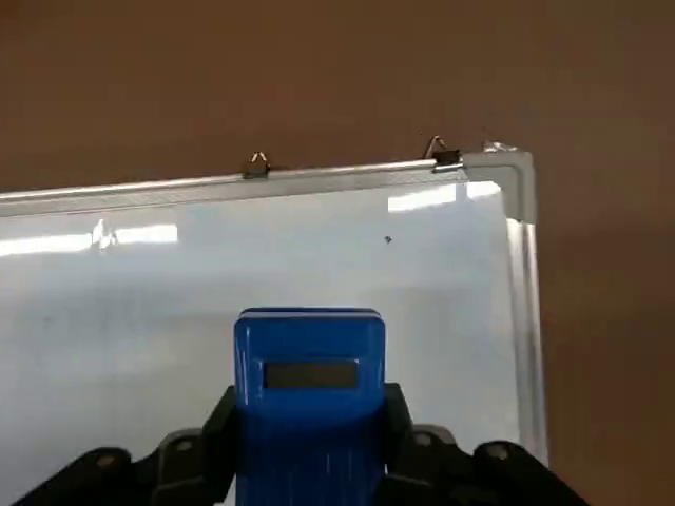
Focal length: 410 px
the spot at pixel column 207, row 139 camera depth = 26 centimeters
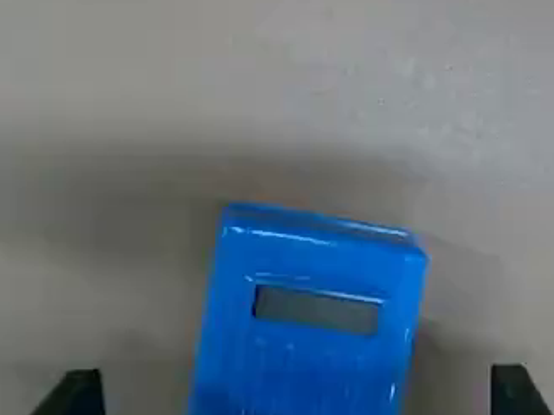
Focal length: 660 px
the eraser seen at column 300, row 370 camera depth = 16 centimeters
